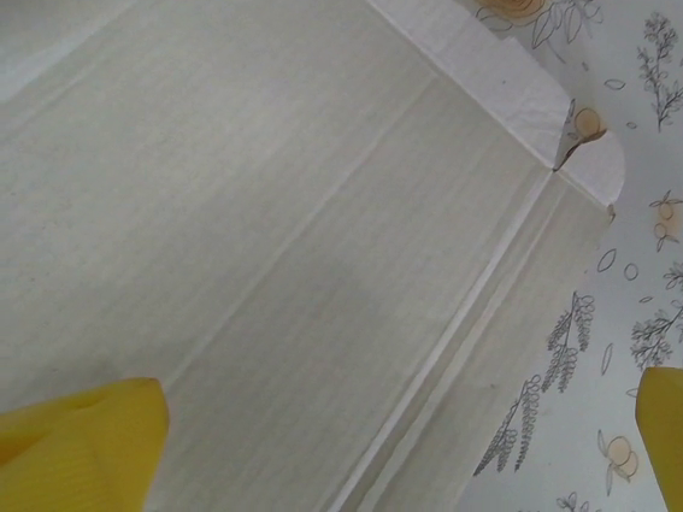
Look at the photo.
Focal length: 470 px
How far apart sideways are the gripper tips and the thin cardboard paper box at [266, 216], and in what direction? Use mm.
left 37
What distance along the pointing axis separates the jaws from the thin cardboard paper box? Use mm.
51
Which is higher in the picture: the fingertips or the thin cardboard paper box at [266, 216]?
the thin cardboard paper box at [266, 216]
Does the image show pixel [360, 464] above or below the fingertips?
below
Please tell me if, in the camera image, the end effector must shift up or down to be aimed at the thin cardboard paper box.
up
